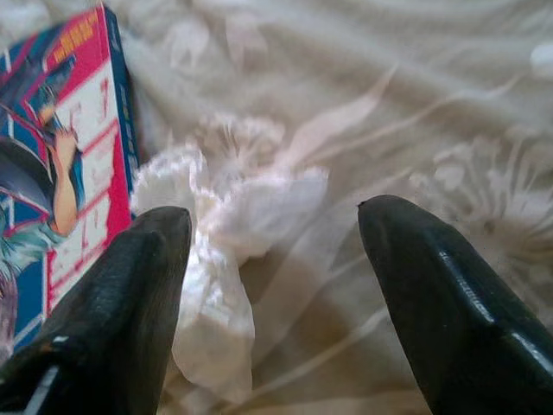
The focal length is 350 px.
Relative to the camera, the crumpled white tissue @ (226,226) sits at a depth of 135mm.
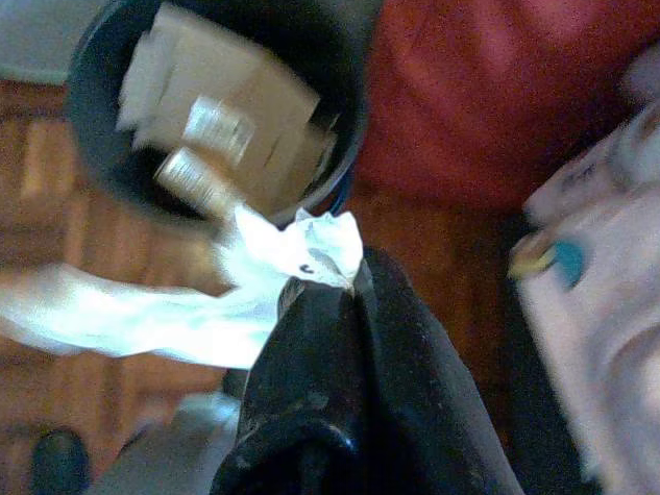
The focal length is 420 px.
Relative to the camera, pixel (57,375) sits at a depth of 630mm.
